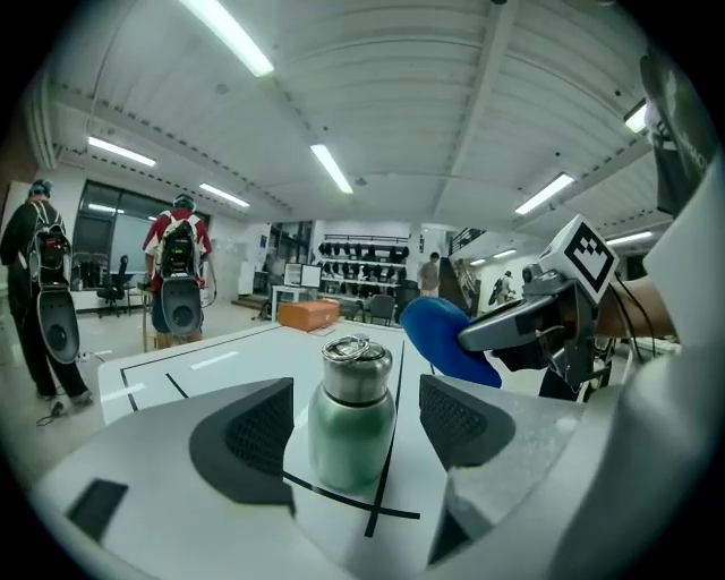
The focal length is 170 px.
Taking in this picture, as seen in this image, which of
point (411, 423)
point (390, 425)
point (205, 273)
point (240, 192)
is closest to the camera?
point (390, 425)

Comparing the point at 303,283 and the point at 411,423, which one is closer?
the point at 411,423

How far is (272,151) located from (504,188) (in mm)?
3849

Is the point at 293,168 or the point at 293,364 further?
the point at 293,168

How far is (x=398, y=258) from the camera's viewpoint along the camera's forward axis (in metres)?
3.458

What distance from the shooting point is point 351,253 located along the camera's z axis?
3649 millimetres

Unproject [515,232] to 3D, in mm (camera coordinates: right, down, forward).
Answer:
(3772, -1468, 3220)

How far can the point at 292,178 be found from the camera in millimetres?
2857

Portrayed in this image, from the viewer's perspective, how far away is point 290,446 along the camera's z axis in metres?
0.147

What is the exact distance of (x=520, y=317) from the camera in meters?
0.125

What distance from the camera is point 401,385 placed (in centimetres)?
30.7

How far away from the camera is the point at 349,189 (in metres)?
2.609

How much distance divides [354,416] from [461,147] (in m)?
2.613

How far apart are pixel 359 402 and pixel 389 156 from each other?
295.3cm

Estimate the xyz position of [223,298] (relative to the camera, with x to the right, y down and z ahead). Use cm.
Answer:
(-388.8, 15.9, 410.7)

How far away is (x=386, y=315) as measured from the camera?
3074mm

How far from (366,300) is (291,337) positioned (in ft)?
9.545

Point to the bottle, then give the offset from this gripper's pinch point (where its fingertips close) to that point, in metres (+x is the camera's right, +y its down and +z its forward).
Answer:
[354, 414], offset (-0.013, 0.028, -0.009)
